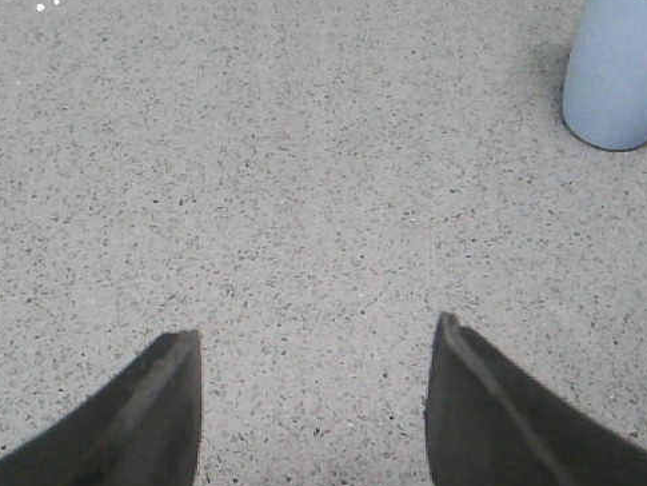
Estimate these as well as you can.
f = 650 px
Need to know the nearer one: the point at <236, 75> or the point at <130, 279>. Tell me briefly.
Answer:
The point at <130, 279> sits closer.
Need to know the nearer one: the point at <72, 136> or the point at <74, 359>. Tell me briefly.
Answer:
The point at <74, 359> sits closer.
camera to the point at <623, 78> distance pls
Tell me briefly.
Answer:
The camera is 33.5 cm from the point at <623, 78>.
camera to the point at <296, 238> distance pls
Tell me briefly.
Answer:
34.4 cm, roughly.
I want to know how far the point at <236, 75> is from the point at <130, 279>. Tell me briefly.
Answer:
The distance is about 15.8 cm.
Is it more than 65 cm from the camera to the point at <39, 210>? (Y/N)
Answer:
N
